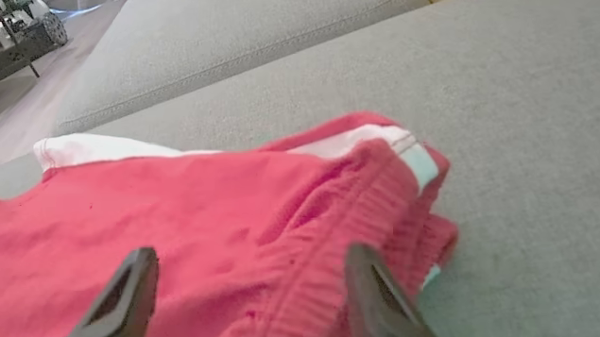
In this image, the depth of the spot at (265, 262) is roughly 123 mm.
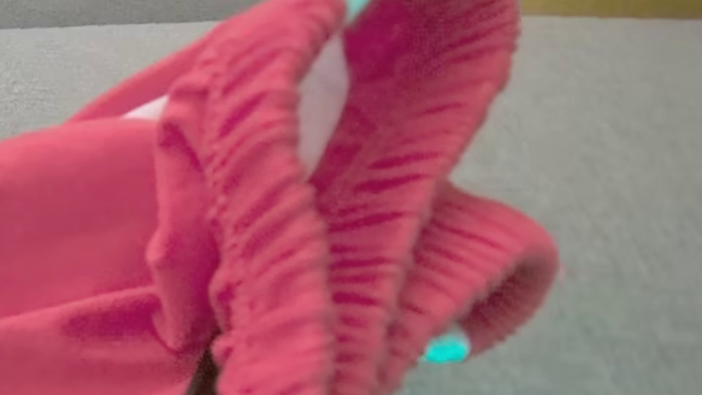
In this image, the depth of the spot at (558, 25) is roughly 334 mm.
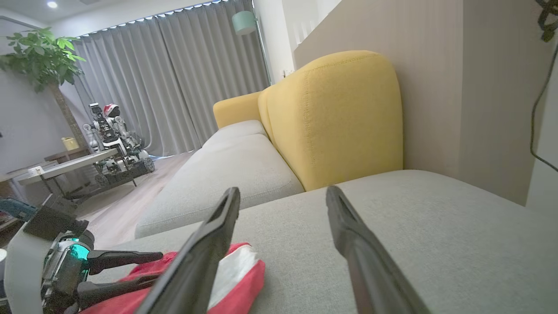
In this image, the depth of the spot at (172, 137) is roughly 3217 mm.
